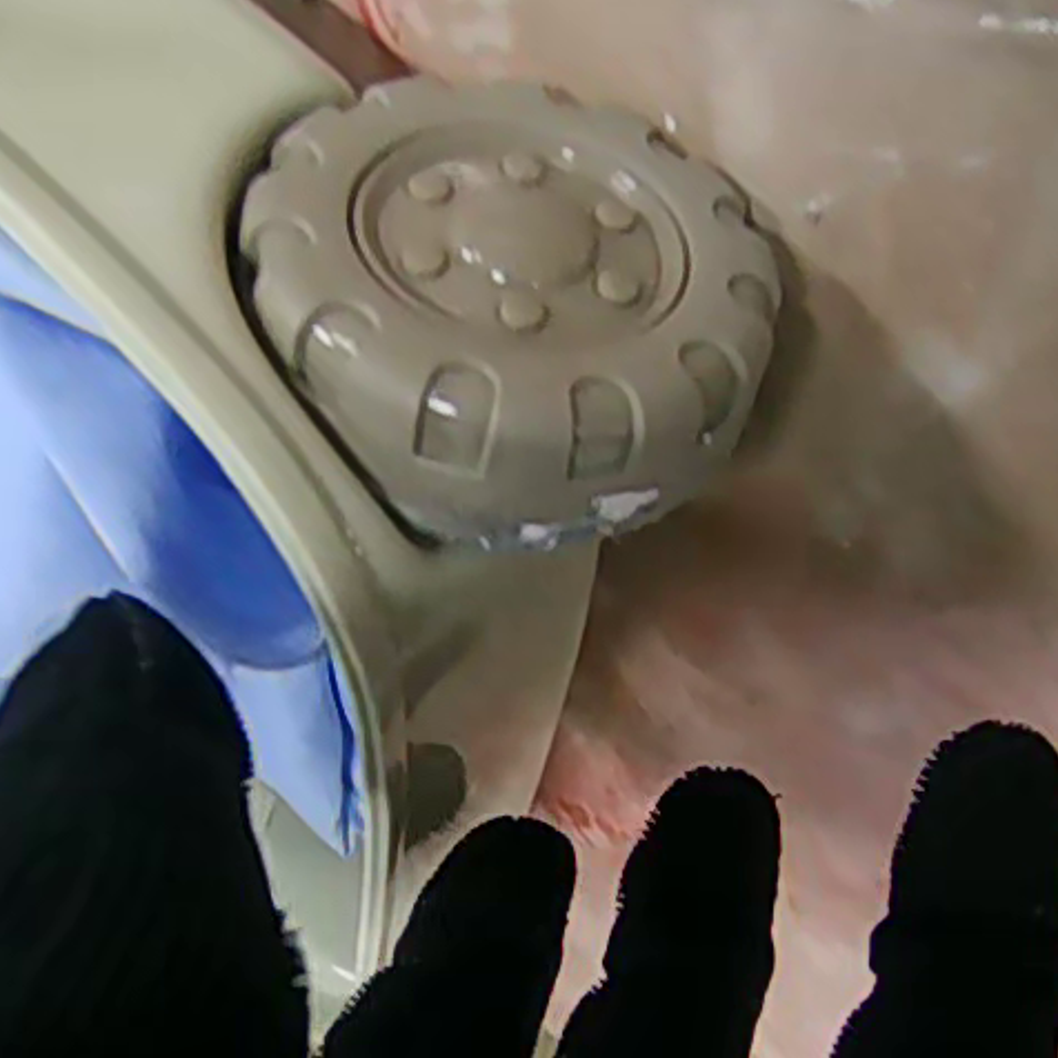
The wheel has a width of 5.3 cm.
